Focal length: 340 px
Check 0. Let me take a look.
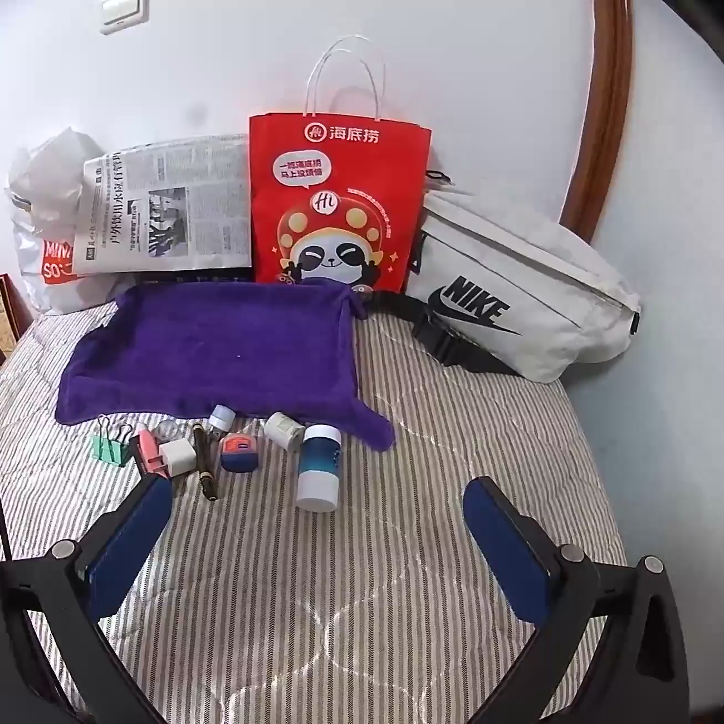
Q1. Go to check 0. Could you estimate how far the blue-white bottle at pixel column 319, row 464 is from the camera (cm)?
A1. 29.1 centimeters, roughly.

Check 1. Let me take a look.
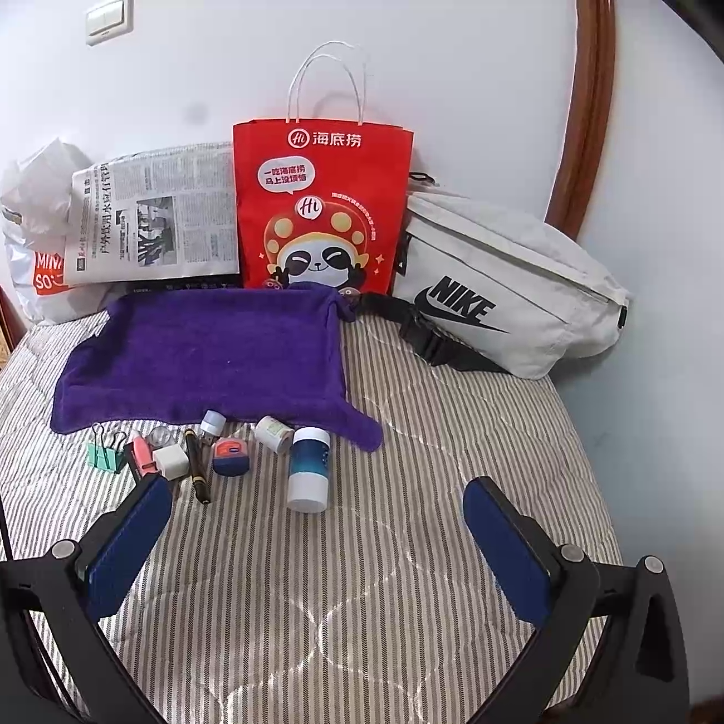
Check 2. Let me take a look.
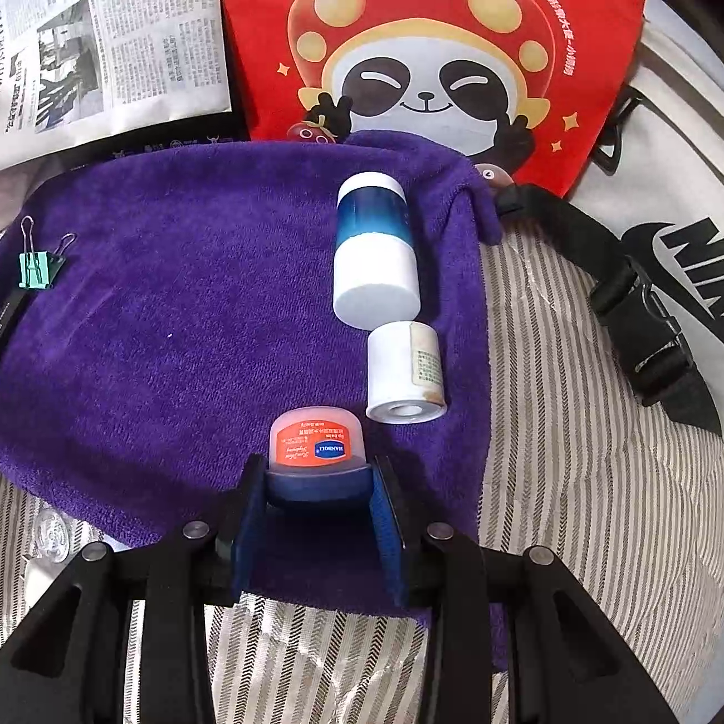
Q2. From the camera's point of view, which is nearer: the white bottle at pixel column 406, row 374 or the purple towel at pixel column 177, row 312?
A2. It's the white bottle.

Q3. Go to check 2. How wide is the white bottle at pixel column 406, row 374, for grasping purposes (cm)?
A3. It measures about 2.7 centimeters.

